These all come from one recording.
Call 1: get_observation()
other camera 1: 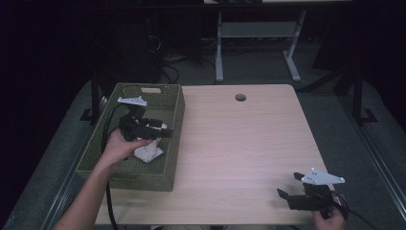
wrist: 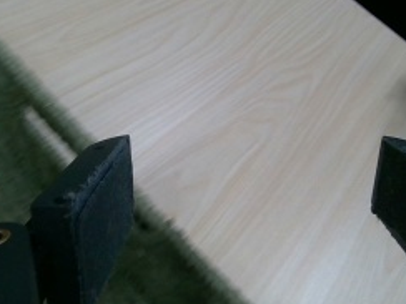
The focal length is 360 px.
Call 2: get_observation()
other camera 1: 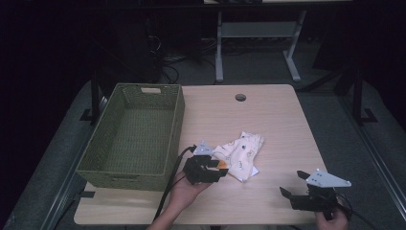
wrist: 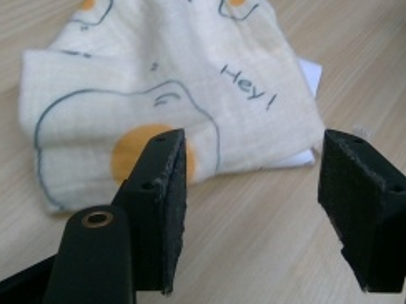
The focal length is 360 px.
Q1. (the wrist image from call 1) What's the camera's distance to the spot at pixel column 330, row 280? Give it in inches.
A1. Somewhere near 11.4 in.

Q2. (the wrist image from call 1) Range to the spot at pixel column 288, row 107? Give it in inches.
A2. Looks like 14.8 in.

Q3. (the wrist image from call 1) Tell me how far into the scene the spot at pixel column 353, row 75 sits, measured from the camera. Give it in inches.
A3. 17.4 in or so.

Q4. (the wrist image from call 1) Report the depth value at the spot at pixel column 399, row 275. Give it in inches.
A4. 12.2 in, roughly.

